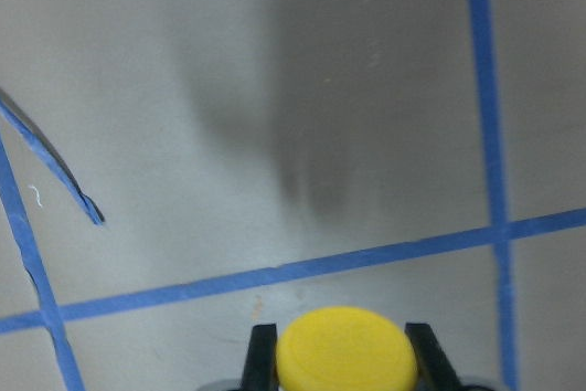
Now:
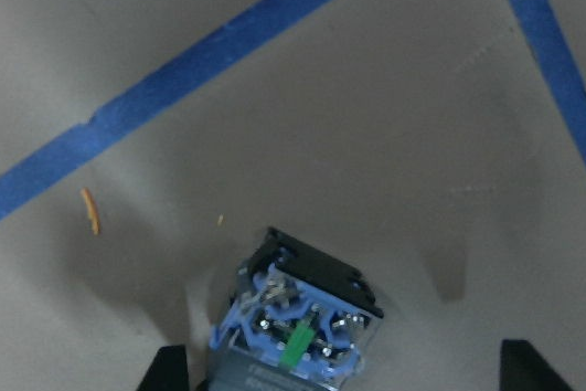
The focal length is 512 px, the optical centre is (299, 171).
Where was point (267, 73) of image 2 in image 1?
[371, 277]
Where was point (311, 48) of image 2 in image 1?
[397, 274]
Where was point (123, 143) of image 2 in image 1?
[287, 283]
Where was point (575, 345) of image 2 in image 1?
out of view
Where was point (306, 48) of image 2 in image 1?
[395, 273]
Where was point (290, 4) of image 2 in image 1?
[396, 252]
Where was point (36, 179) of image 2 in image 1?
[238, 283]
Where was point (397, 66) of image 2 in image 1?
[434, 297]
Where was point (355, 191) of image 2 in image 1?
hidden
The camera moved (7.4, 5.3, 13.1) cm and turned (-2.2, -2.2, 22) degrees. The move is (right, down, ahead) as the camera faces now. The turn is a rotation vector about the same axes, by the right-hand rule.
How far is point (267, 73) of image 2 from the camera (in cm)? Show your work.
Match in image 1: (371, 277)
Lens distortion: small
Corrected for the turn = (371, 277) rotated by (2.2, 2.2, -22) degrees = (421, 219)
Parallax in x = 421 - 267 = 154 px
Pixels from centre = 421 - 299 = 122 px
Depth = (focal length × move right - pixels from centre × move ahead) / parallax = (512 × 7.4 - 122 × 13.1) / 154 = (3788.8 - 1598.2) / 154 = 2190.6 / 154 = 14.2 cm
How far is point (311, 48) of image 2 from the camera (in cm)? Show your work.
Match in image 1: (397, 274)
Lens distortion: small
Corrected for the turn = (397, 274) rotated by (2.2, 2.2, -22) degrees = (444, 207)
Parallax in y = 207 - 48 = 159 px
Pixels from centre = 207 - 171 = 36 px
Depth = (focal length × move down - pixels from centre × move ahead) / parallax = (512 × 5.3 - 36 × 13.1) / 159 = (2713.6 - 471.6) / 159 = 2242 / 159 = 14.1 cm
